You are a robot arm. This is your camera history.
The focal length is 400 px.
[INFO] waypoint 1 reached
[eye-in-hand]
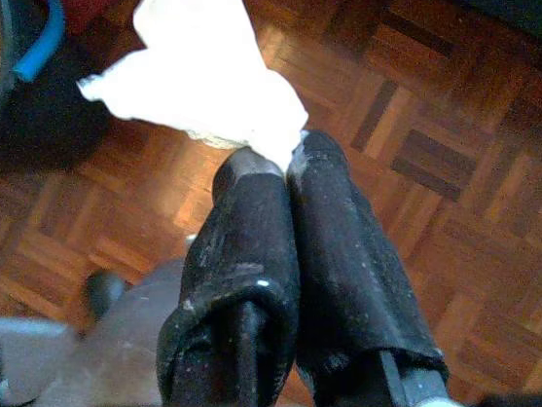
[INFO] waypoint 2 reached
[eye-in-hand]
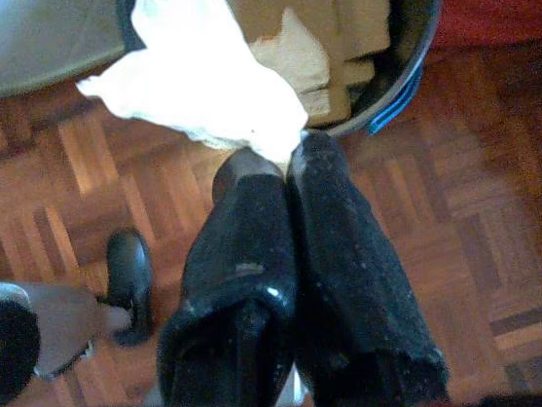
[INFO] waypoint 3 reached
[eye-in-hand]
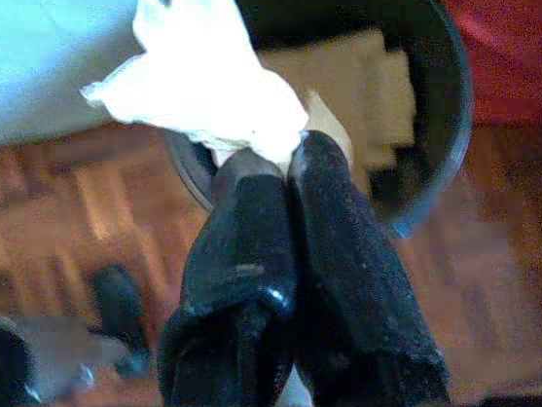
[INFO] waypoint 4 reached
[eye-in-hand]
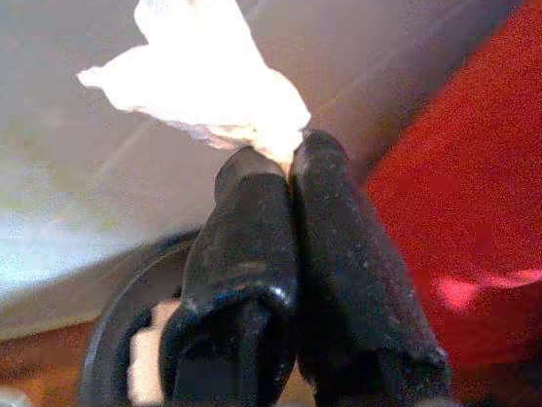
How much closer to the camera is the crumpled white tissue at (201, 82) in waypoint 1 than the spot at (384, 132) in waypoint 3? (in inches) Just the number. 13.1
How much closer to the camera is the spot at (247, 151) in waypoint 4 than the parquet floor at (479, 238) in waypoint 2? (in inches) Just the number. 22.3
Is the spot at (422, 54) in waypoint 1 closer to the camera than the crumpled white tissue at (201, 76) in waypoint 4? nope
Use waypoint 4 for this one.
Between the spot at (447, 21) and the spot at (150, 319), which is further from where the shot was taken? spot at (150, 319)
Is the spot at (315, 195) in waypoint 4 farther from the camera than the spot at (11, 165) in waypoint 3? nope
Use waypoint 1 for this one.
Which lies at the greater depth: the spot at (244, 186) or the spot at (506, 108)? spot at (506, 108)
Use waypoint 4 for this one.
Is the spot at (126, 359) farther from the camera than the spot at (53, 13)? yep
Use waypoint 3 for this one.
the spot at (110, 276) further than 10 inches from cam yep
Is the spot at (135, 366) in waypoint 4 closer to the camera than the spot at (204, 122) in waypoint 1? nope
